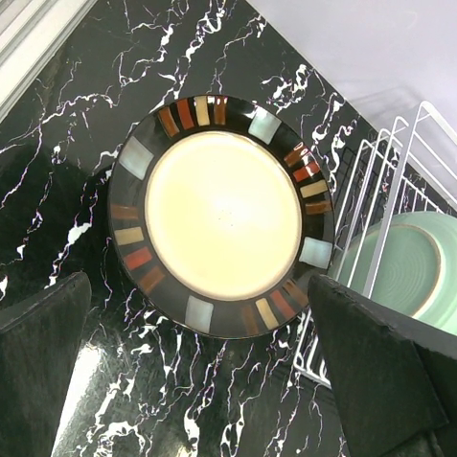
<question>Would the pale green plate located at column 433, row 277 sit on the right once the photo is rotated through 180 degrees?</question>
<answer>No</answer>
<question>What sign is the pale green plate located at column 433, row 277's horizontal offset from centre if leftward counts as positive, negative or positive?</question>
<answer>Negative</answer>
